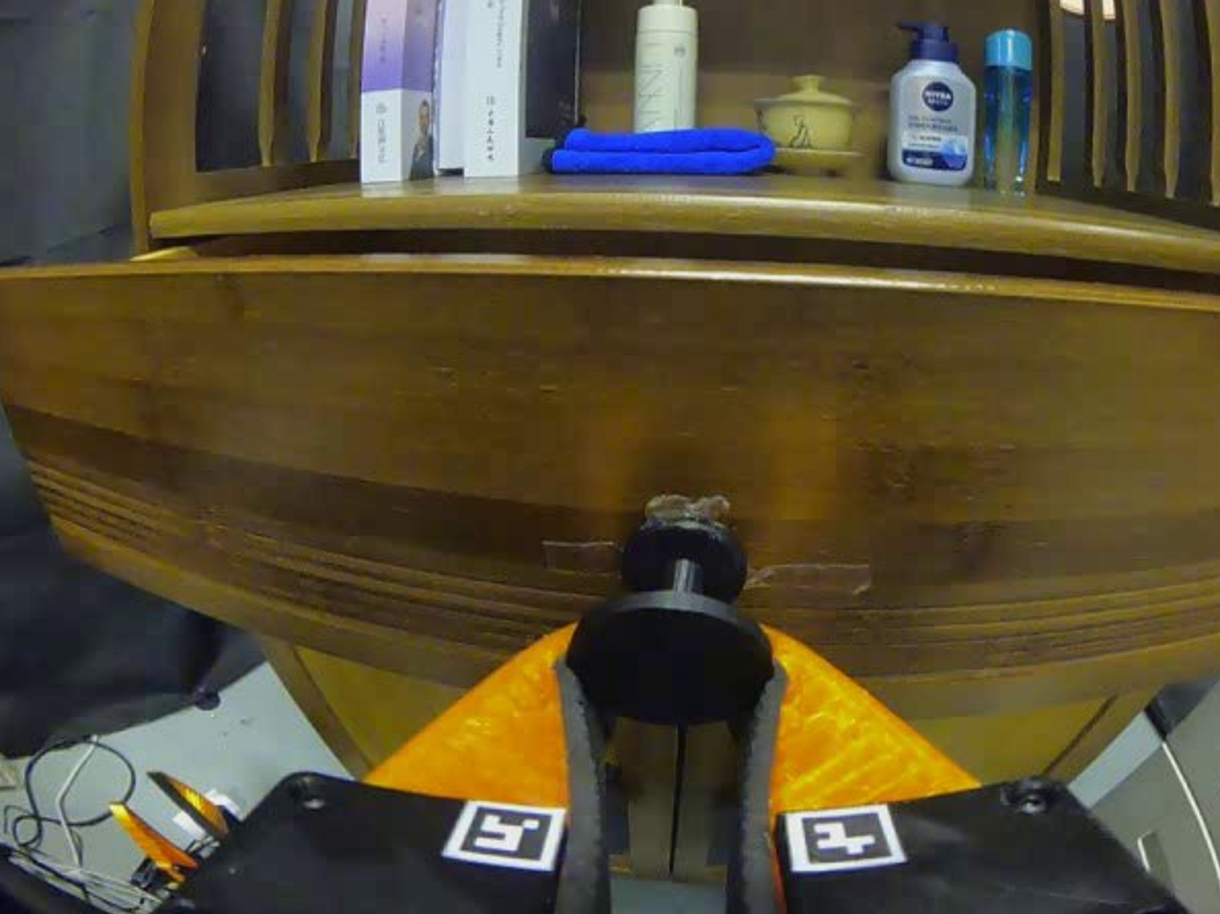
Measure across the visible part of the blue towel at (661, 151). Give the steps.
Actual size ~ 13.3 cm
Edges: (553, 151), (773, 151)
Apparent size = 773 - 553 = 220 px
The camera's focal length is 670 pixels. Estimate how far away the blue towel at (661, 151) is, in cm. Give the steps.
Distance = focal length * actual size / apparent size = 670 * 13.3 / 220 = 40.5 cm
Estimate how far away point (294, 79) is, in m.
0.334
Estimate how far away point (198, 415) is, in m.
0.165
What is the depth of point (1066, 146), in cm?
46.0
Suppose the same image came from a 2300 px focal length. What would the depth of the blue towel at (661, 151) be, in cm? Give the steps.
Distance = focal length * actual size / apparent size = 2300 * 13.3 / 220 = 139.0 cm
